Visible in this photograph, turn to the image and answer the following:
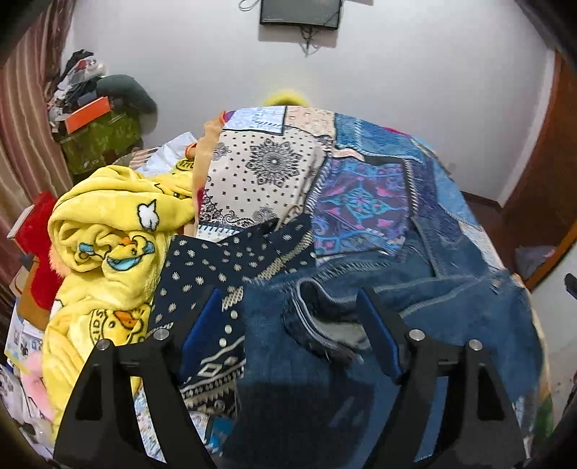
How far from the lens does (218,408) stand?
0.162 meters

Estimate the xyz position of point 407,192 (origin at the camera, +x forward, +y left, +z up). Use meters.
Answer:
(0.372, -0.225, 0.077)

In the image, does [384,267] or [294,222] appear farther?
[294,222]

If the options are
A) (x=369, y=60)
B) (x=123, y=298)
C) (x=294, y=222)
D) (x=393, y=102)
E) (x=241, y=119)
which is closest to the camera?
(x=123, y=298)

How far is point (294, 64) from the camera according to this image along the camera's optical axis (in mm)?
923

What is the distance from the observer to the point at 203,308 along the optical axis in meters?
0.088

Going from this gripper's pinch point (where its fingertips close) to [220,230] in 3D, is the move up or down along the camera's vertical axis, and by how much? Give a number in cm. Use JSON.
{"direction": "up", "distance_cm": 3.9}

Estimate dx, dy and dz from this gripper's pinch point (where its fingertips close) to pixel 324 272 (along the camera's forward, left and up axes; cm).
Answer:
(8.4, -3.5, -0.4)

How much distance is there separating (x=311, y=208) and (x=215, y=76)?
1.122m

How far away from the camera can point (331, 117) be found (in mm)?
526

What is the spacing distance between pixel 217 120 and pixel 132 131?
1065 mm

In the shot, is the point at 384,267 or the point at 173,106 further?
the point at 173,106

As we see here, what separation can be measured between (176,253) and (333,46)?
1.209 metres

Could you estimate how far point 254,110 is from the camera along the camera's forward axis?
0.473m

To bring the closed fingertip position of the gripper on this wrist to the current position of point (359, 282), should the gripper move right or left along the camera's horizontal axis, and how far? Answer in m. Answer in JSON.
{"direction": "right", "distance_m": 0.069}

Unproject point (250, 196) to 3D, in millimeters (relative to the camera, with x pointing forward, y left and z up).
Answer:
(380, 66, 64)

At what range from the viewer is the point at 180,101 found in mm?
1049

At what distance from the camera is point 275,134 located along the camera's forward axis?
1.359ft

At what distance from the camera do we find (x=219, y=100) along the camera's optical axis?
1074 millimetres

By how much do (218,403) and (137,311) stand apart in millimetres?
158

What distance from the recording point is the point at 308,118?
49.2 centimetres

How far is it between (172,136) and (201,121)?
0.250m

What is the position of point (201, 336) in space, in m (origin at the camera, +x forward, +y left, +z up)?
(0.079, 0.036, -0.042)

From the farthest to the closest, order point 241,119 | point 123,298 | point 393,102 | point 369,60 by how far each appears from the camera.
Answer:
point 393,102
point 369,60
point 241,119
point 123,298

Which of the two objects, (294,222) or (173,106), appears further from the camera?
(173,106)

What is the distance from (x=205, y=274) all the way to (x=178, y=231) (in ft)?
0.420

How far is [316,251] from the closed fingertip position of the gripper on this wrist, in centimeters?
17.3
